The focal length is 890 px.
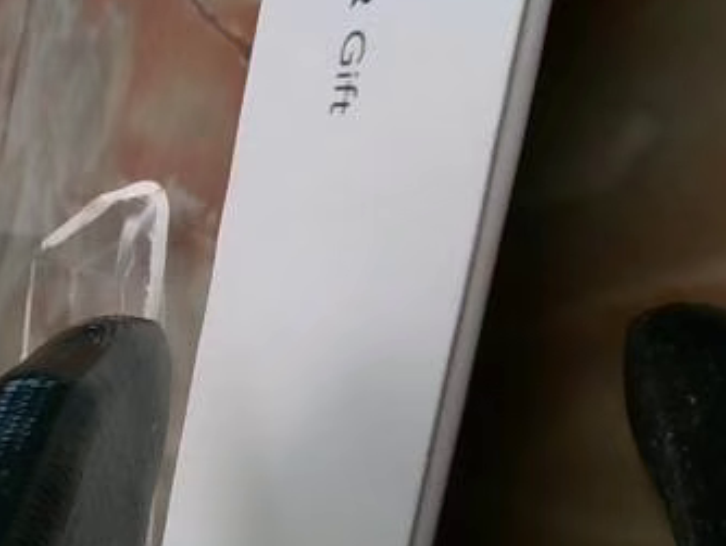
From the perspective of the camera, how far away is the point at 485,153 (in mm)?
101

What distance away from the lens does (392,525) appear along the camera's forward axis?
0.099m

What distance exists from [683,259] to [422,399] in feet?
0.115

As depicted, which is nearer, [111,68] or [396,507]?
[396,507]

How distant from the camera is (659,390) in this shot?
9.5 centimetres

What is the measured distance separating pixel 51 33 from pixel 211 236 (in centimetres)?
23.1

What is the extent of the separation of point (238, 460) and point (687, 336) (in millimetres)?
73

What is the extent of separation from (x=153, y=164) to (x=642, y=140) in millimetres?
176

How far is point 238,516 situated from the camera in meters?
0.134

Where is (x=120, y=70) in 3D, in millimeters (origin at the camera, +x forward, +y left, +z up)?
(299, 84, 69)

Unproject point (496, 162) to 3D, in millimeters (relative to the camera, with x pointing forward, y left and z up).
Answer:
(100, -15, 13)

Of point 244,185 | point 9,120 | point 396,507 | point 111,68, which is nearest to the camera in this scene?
point 396,507

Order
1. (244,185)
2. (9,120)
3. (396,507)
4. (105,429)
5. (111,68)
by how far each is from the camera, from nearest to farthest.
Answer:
(105,429) < (396,507) < (244,185) < (111,68) < (9,120)

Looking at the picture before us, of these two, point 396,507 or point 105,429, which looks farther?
point 396,507

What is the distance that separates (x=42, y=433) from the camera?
2.69 inches

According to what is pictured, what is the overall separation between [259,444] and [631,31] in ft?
0.255

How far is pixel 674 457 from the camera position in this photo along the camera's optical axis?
9.1 centimetres

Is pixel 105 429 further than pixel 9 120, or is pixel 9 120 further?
pixel 9 120

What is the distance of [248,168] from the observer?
16.3cm

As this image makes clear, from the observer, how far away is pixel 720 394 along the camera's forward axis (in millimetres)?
83

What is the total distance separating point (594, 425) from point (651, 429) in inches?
0.54

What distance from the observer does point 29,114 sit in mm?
408

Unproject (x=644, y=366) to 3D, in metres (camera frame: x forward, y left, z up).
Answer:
(0.098, -0.031, -0.010)
